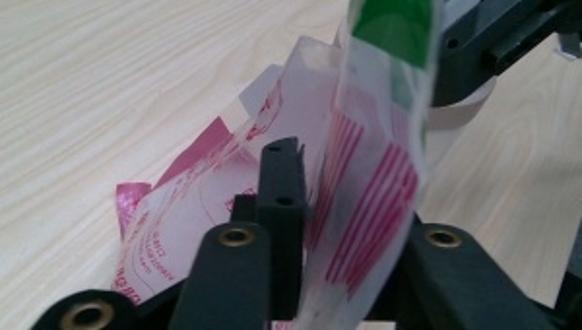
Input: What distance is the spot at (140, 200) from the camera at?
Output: That's 22.9 centimeters.
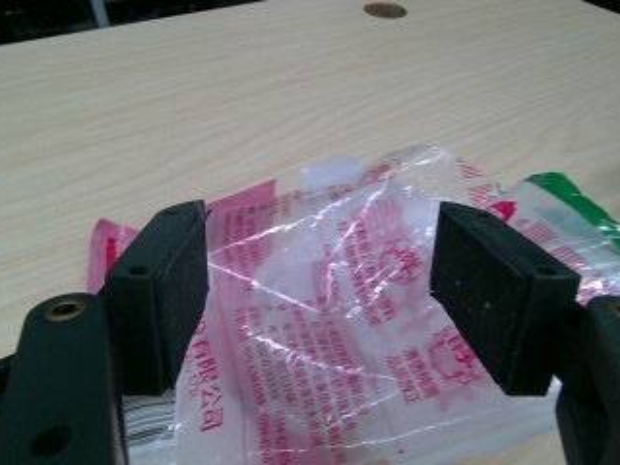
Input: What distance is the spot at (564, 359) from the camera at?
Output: That's 7.6 centimeters.
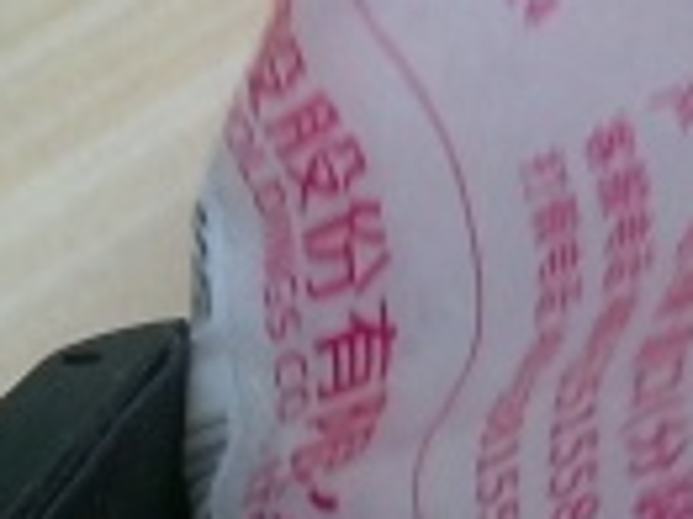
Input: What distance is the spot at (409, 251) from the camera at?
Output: That's 7.1 centimeters.
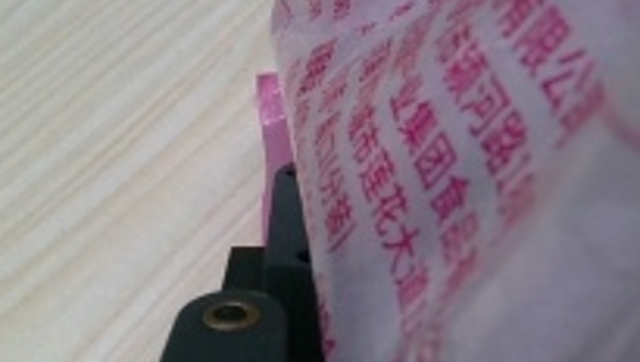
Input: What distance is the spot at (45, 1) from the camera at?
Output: That's 24.3 centimeters.
